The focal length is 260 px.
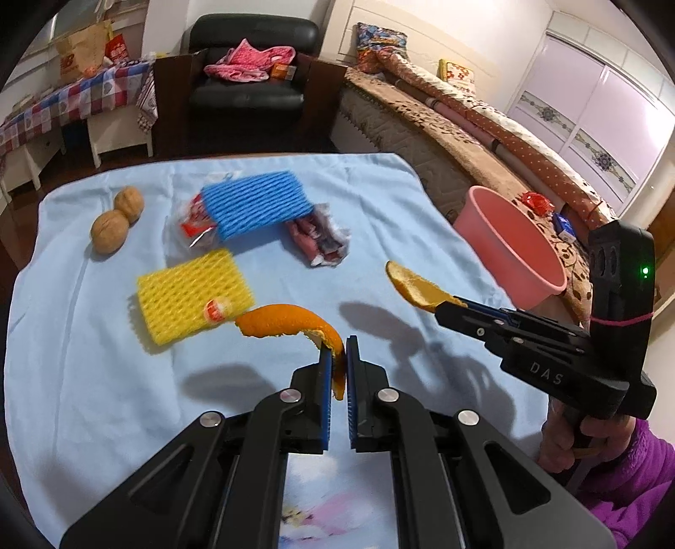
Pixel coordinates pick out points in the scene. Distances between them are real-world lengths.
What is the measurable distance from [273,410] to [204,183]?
249 mm

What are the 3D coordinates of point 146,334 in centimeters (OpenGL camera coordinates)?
(-13.2, -3.8, -14.0)

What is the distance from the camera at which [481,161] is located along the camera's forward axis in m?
0.601

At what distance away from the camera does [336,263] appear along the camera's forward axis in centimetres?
22.8

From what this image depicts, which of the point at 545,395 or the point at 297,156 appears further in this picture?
the point at 297,156

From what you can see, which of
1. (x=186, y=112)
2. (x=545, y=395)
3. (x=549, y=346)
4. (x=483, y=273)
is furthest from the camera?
(x=186, y=112)

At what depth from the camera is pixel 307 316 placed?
9.6 cm

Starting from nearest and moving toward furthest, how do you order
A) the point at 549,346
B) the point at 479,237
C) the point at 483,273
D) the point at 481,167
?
1. the point at 549,346
2. the point at 483,273
3. the point at 479,237
4. the point at 481,167

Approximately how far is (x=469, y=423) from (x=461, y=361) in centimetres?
16.3

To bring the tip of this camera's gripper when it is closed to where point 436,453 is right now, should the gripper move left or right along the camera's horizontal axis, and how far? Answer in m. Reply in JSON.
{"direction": "right", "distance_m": 0.023}

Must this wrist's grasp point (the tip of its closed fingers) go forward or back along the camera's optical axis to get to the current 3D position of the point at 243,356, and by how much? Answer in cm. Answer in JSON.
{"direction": "forward", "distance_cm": 2.7}

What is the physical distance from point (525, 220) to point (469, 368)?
0.371 metres

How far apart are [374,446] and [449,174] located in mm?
742

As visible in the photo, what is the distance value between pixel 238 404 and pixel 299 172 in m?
0.252

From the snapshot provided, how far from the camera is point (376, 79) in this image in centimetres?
108.2

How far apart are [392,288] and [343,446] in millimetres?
142

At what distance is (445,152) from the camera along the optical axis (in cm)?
63.5

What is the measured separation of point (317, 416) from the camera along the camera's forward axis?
6.9cm

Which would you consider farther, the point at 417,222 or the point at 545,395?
the point at 417,222

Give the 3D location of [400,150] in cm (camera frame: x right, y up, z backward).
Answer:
(21.5, 45.1, -81.7)

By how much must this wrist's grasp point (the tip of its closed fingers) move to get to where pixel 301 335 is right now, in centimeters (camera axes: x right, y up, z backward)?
(-2.6, -0.6, -4.9)

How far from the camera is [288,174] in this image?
228 millimetres

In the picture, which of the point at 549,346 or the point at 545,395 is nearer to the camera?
the point at 549,346

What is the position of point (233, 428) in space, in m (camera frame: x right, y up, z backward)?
(-0.031, -0.044, -0.062)

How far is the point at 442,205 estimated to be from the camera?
692mm

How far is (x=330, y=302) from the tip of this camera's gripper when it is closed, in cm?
7.6

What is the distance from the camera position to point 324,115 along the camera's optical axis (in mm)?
1129
